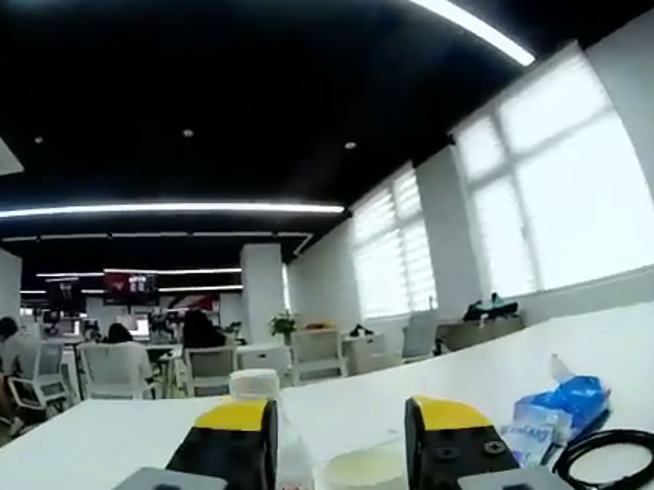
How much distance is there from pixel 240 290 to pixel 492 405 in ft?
17.083

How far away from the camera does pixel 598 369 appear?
463 millimetres

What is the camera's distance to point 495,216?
2523 mm

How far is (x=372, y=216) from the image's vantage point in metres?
4.335

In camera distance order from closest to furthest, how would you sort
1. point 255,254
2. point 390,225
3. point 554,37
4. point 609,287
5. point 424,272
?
point 609,287 → point 554,37 → point 424,272 → point 390,225 → point 255,254

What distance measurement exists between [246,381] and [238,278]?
210.77 inches

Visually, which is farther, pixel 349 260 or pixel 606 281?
pixel 349 260

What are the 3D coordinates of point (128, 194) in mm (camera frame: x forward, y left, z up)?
(3631, 2637, 662)

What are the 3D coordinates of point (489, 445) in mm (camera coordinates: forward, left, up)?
(64, -42, -53)

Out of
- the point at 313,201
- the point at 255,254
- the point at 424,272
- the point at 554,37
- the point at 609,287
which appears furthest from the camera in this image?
the point at 255,254

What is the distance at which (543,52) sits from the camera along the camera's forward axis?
189.0cm

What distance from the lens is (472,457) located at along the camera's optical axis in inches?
2.44

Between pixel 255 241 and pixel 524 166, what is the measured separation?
4.297 meters

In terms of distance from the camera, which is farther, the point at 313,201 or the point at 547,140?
the point at 313,201

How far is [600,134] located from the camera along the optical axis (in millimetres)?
1553

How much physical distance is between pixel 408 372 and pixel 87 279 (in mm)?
4002

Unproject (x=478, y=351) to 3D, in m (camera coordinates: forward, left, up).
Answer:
(1.096, -0.581, -0.412)

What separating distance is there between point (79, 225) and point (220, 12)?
3.996 metres

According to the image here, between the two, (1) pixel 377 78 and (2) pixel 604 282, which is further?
(1) pixel 377 78

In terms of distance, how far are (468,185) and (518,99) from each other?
0.978 m

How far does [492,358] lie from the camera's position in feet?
2.964

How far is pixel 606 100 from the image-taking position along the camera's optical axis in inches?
57.33

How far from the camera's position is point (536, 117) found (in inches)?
81.57
